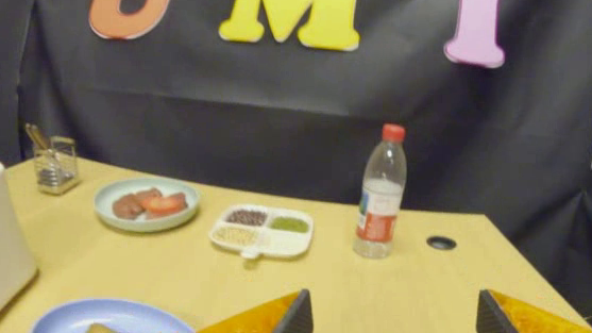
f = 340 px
[request] Which of the point at (174, 226) and the point at (242, 202) is at the front, depth-wise?
[a] the point at (242, 202) [b] the point at (174, 226)
[reply] b
[request] Which of the point at (237, 297) and the point at (241, 154) is the camera farther from?
[a] the point at (241, 154) [b] the point at (237, 297)
[reply] a
[request] what depth is the point at (529, 82) at
[a] 115 cm [b] 70 cm
[reply] b
[request] Let me know the depth of the point at (495, 93).
[a] 74 cm [b] 759 cm [c] 349 cm [d] 161 cm
[reply] a
[request] the depth at the point at (332, 261)?
[a] 13 cm [b] 49 cm [c] 20 cm [d] 31 cm
[reply] b
[request] Give an estimate of the distance between the point at (241, 154) and the point at (495, 93).
[a] 46 cm [b] 67 cm [c] 32 cm
[reply] b
